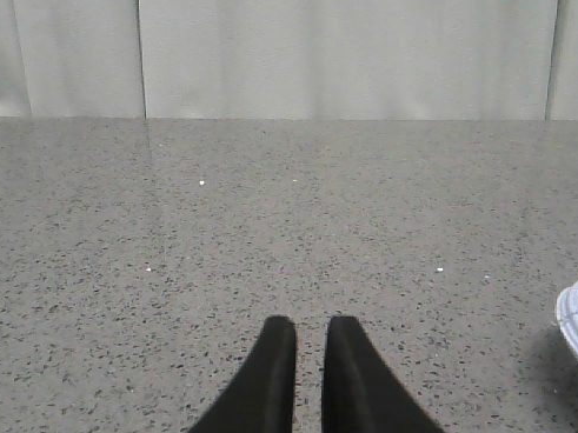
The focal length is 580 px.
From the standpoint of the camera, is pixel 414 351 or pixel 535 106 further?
pixel 535 106

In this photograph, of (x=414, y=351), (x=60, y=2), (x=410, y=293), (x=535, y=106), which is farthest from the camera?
(x=535, y=106)

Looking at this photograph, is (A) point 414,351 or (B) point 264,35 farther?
(B) point 264,35

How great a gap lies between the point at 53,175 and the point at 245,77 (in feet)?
0.73

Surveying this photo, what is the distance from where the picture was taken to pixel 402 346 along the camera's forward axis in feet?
0.88

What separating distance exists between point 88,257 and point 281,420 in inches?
11.75

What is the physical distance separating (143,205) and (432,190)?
0.715ft

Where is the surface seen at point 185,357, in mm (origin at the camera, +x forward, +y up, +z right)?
(265, -63, -46)

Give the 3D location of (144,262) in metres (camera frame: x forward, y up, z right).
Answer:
(0.345, -0.027, -0.084)

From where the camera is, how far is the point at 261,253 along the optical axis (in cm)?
35.4

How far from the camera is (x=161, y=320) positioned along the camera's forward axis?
11.47 inches

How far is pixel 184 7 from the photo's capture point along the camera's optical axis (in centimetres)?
57.2

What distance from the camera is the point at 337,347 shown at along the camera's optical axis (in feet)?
0.32

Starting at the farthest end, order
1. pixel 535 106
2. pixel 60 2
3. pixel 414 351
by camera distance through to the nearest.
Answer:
pixel 535 106 > pixel 60 2 > pixel 414 351

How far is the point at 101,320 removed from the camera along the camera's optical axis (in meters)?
0.29

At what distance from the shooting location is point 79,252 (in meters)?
0.36

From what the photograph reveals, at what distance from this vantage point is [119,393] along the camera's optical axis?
24.5 cm

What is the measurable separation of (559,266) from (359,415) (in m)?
0.30

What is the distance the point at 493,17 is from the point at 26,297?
1.638 ft

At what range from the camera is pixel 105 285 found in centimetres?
32.3

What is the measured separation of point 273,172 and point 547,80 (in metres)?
0.33

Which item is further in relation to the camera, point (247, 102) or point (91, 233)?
point (247, 102)

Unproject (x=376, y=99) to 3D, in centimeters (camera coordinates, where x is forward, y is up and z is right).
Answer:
(60.7, 12.4, 9.2)
